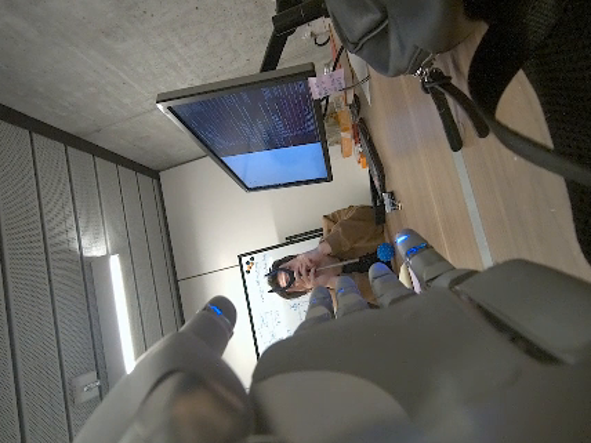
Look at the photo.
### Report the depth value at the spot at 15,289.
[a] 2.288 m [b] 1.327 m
[b] 1.327 m

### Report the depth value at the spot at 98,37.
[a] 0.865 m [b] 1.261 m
[b] 1.261 m

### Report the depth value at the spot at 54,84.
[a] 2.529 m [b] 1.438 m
[b] 1.438 m

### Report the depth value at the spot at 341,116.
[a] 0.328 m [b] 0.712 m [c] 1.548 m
[c] 1.548 m

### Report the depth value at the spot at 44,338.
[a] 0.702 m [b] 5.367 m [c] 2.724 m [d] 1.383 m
[d] 1.383 m

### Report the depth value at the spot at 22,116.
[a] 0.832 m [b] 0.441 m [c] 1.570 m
[c] 1.570 m

